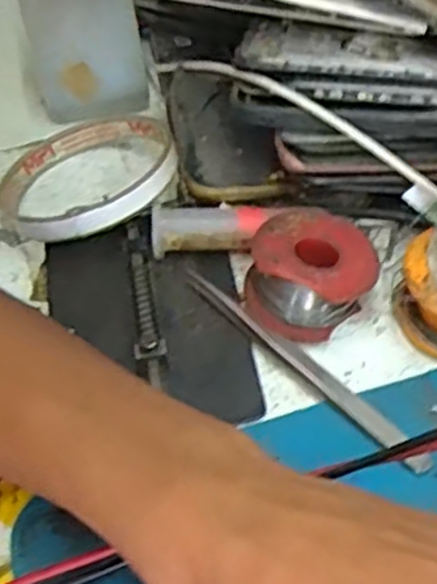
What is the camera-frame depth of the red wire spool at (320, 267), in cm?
32.4
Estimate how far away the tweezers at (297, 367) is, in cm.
31.1
